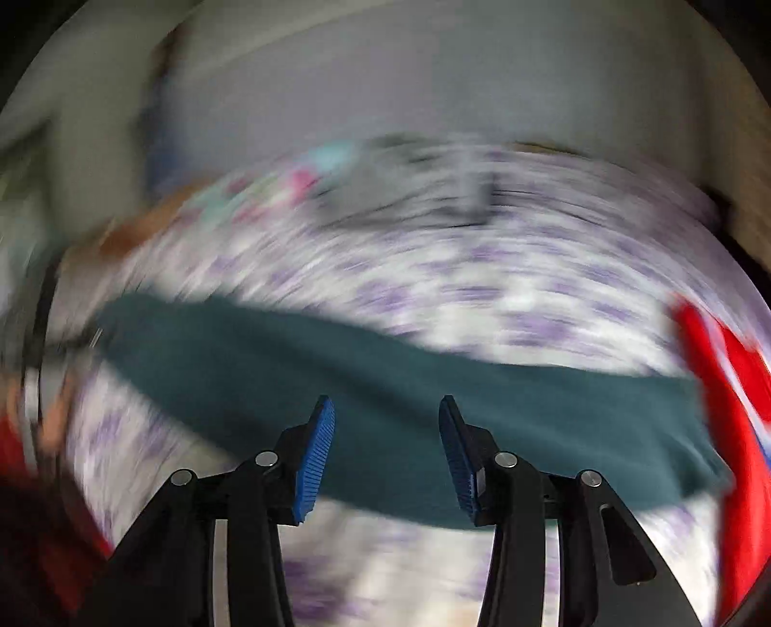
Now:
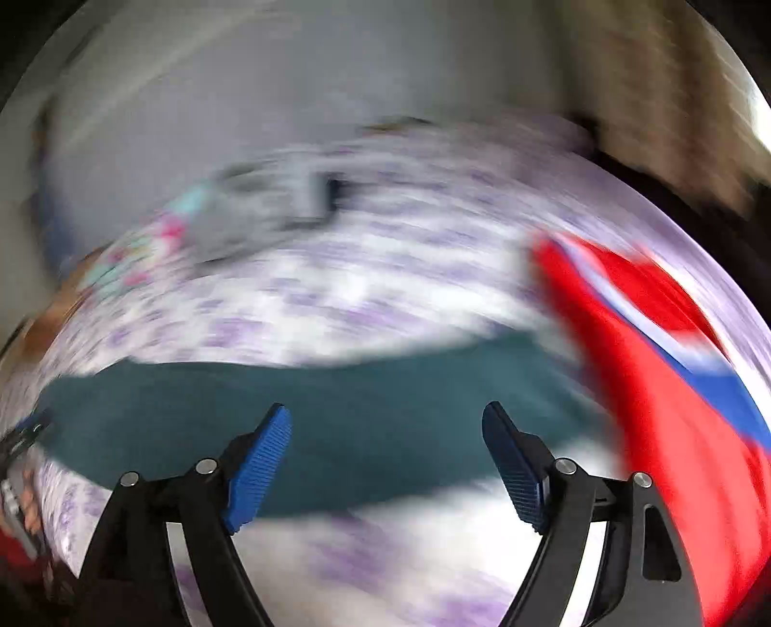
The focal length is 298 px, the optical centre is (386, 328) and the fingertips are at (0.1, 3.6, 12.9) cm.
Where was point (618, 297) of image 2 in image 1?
[733, 376]
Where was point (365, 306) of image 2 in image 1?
[532, 316]
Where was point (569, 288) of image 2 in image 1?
[702, 352]
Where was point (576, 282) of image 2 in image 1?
[708, 348]
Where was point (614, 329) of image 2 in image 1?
[733, 401]
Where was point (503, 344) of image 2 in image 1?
[662, 383]
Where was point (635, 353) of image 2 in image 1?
[745, 428]
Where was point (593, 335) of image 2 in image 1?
[718, 401]
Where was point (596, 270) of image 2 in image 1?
[721, 344]
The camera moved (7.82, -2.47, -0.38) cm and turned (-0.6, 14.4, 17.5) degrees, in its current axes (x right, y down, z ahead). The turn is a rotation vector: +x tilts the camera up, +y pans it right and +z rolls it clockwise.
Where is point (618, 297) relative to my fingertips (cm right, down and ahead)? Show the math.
In image 1: (733, 376)
Lens distortion: too large to triangulate
Depth by eye ≈ 18.8 cm
Right of the camera ≈ 18.9 cm
Down from the camera ≈ -2.5 cm
From the fingertips = (right, down, depth) - fingertips = (18.9, -2.5, 18.8) - (0.1, 3.6, 12.9) = (18.8, -6.1, 5.9) cm
If I closed now, would that point be between the fingertips? no
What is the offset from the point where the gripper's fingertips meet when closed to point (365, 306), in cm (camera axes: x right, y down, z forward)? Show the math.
In image 1: (532, 316)
Lens distortion: too large to triangulate
Depth by eye ≈ 27.9 cm
Right of the camera = (x - centre x) × depth / focal length = (365 - 386) × 27.9 / 298 = -2.0 cm
Down from the camera = (y - centre y) × depth / focal length = (306 - 328) × 27.9 / 298 = -2.1 cm
From the fingertips = (right, down, depth) - fingertips = (-2.0, -2.1, 27.9) - (0.1, 3.6, 12.9) = (-2.1, -5.7, 15.0) cm
If I closed now, would that point be between the fingertips? no
